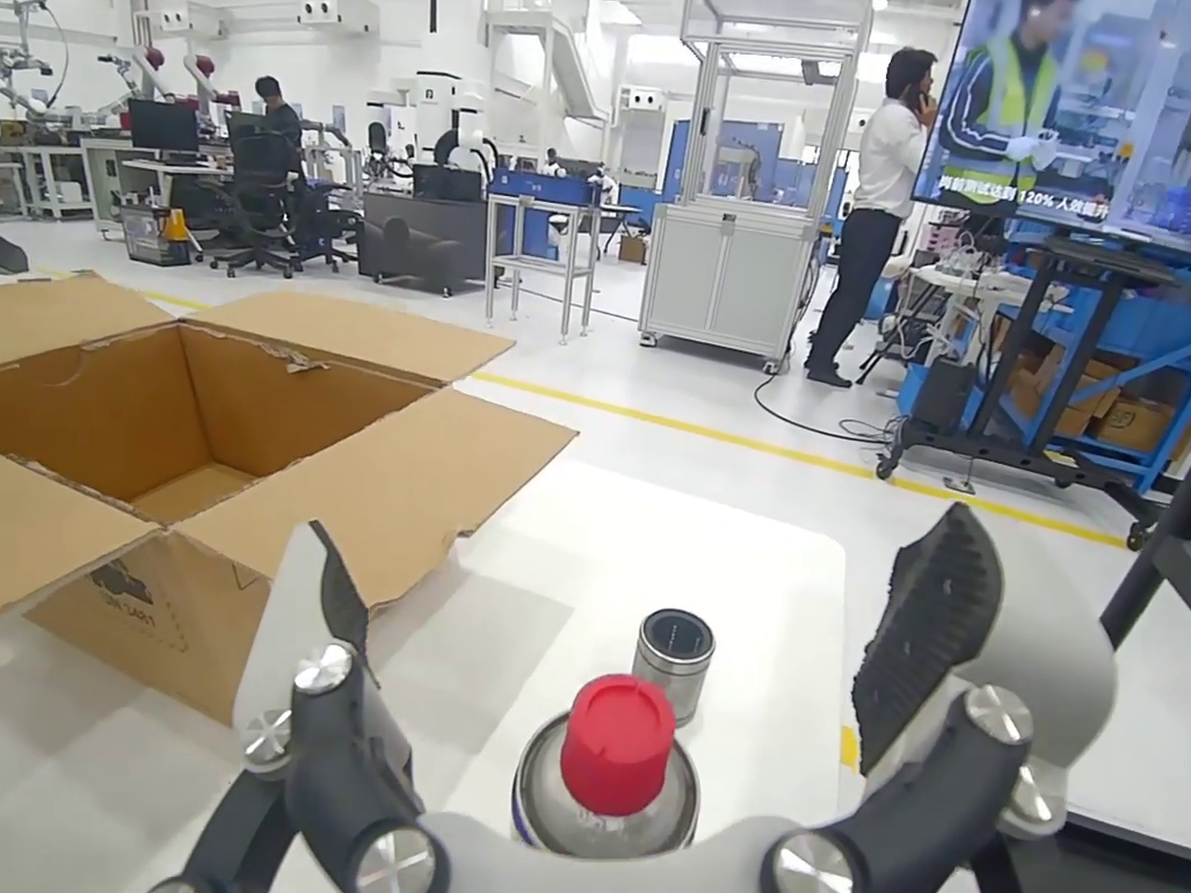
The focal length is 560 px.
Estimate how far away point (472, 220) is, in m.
3.98
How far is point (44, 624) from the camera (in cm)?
37.7
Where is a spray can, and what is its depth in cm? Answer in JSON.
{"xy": [604, 781], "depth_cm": 16.1}
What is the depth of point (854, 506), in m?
2.11
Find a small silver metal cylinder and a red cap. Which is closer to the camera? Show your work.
Small silver metal cylinder: pixel (676, 644), depth ~ 38.2 cm
Red cap: pixel (619, 730), depth ~ 16.6 cm
Depths: 16.6 < 38.2
Closer to the camera: red cap
